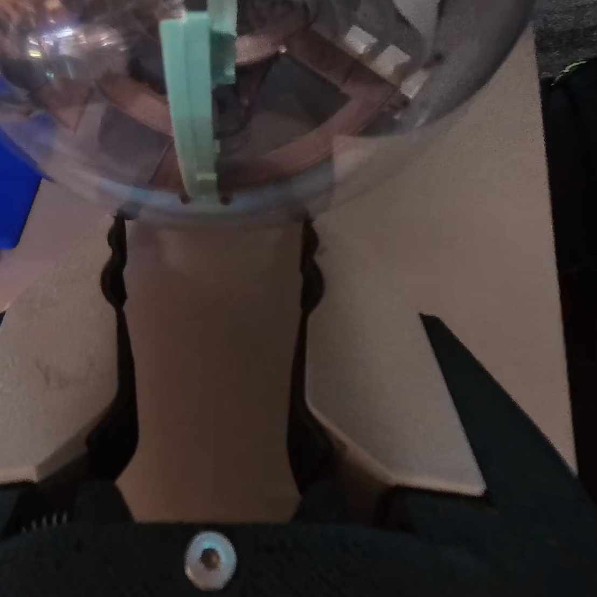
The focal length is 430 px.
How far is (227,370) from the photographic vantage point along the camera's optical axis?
0.524 ft

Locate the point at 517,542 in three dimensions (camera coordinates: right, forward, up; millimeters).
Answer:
(26, 65, -30)

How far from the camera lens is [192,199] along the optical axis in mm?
91

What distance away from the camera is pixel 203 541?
0.054m

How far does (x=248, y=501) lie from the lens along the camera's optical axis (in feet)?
0.481

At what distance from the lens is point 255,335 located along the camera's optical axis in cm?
16.1

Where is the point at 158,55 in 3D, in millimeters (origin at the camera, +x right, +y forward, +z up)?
(-25, 68, 43)

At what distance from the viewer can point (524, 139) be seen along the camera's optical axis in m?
0.160

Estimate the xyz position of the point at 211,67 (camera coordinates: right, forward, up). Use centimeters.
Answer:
(-1.6, 6.9, 4.0)

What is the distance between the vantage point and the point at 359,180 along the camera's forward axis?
0.107m

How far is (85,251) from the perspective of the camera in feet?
0.332

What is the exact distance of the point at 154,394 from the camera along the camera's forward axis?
163 mm
